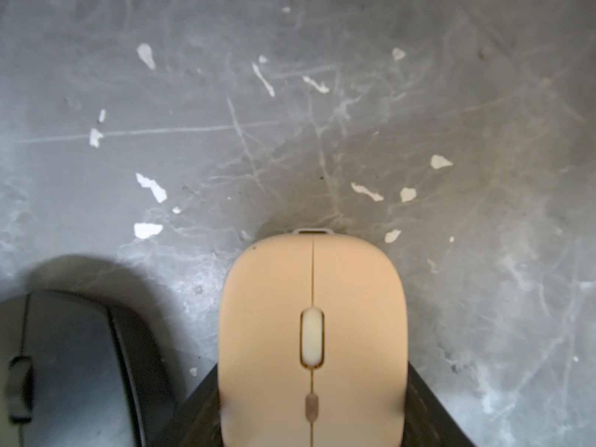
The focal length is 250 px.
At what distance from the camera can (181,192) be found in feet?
0.255

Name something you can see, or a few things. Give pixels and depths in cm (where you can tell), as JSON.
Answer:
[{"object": "grey marble-look tabletop", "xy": [329, 116], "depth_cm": 7.2}, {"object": "pale pink oval plastic mouse", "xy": [312, 328]}]

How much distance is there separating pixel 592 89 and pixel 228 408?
130 mm

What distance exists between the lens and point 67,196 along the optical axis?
78mm

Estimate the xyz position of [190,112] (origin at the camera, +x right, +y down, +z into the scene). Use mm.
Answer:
(-30, -29, 72)

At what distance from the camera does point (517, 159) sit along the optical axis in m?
0.073

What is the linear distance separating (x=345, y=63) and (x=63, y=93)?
7.8cm

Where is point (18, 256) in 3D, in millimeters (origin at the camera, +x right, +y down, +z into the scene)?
(-89, 10, 83)

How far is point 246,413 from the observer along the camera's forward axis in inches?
2.65

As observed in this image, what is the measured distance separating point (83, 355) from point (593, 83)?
0.547ft

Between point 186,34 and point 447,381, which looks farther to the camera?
point 447,381

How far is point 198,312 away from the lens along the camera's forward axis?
8.6 cm

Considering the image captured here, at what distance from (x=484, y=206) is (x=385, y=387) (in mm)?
59

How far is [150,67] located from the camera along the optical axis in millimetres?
70

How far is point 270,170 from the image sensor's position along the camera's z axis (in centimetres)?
7.6

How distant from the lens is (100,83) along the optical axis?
7.1 centimetres
